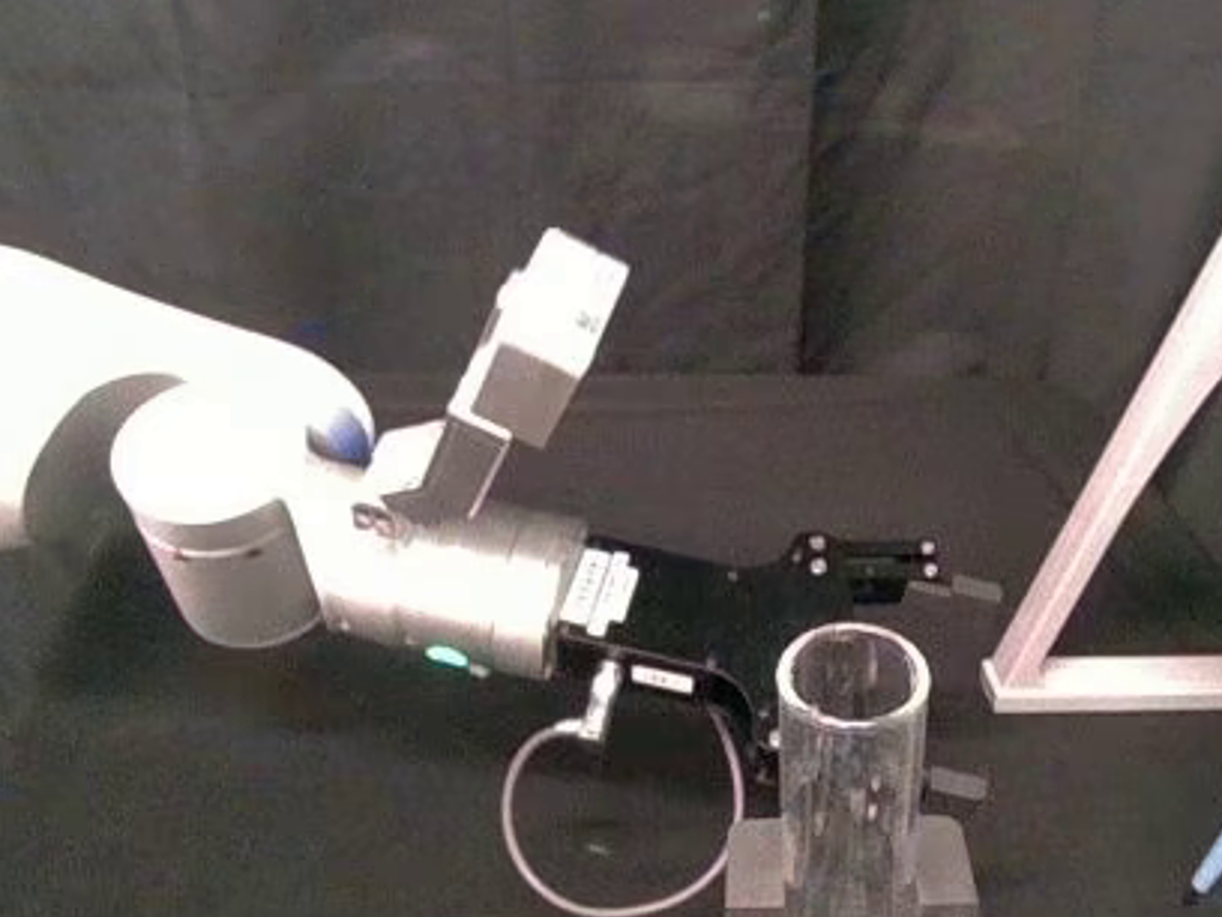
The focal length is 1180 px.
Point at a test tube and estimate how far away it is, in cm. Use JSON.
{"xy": [855, 684], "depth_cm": 13.8}
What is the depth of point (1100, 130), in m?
0.774
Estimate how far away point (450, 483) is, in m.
0.347
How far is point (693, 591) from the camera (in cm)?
40.5
